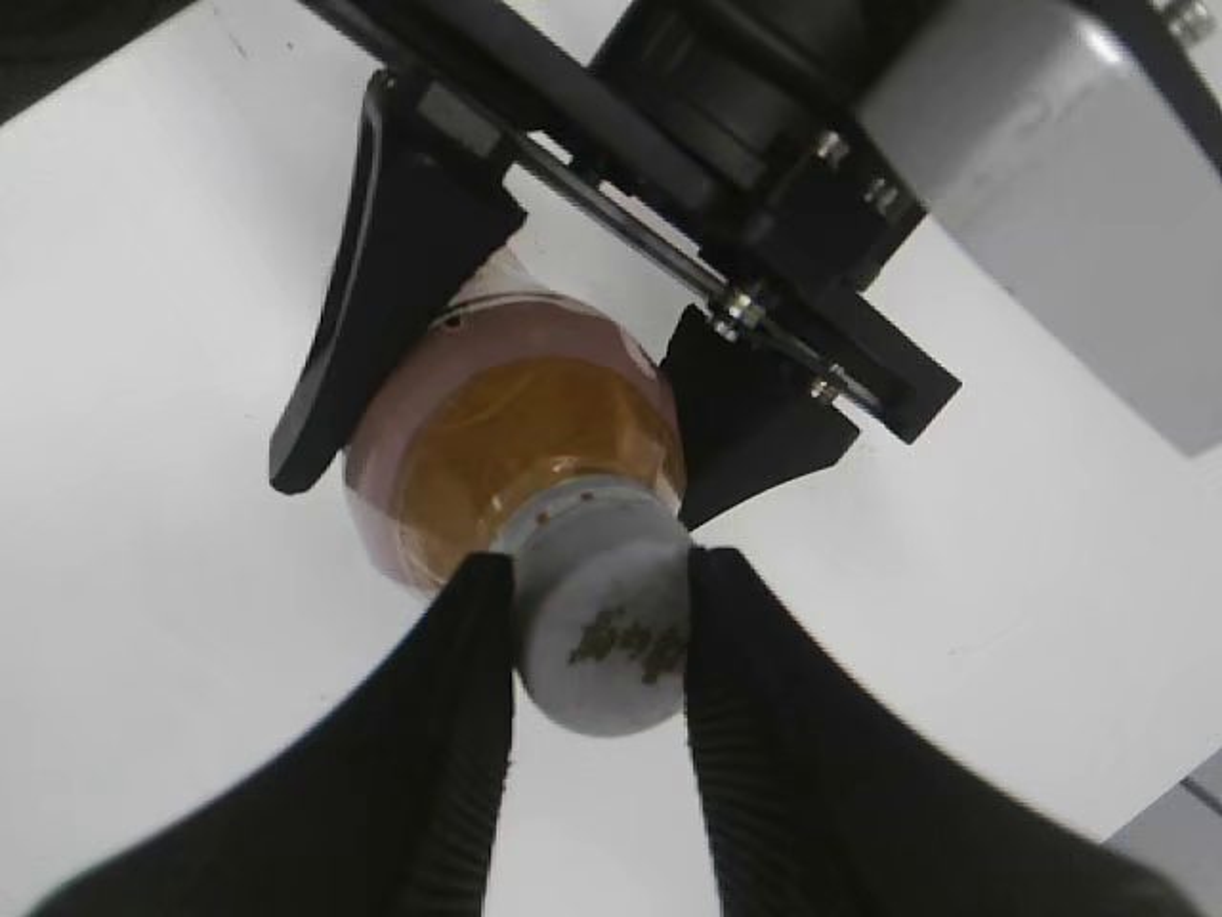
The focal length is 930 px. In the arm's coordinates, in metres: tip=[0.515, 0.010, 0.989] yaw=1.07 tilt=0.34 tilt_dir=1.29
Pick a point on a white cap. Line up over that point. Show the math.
White cap: pixel (608, 637)
Spot straight below the gripper: (606, 619)
Gap right in the image ≈ -0.001 m
Gap up in the image ≈ 0.000 m
Image right, in the arm's axes = (cos(yaw), sin(yaw)) = (cos(1.07), sin(1.07)) = (0.480, 0.877)
Image up, in the arm's axes = (-sin(yaw), cos(yaw)) = (-0.877, 0.480)
Move = gap right · image right + gap up · image up = -0.001 · (0.480, 0.877) + 0.000 · (-0.877, 0.480) = (0.000, -0.001) m
Goal = tip + move = (0.515, 0.010) + (0.000, -0.001) = (0.515, 0.009) m
Length of the move = √(0.000² + (-0.001)²) = 0.001 m
Lined up already (within 0.02 m)? 0.001 < 0.02, so yes
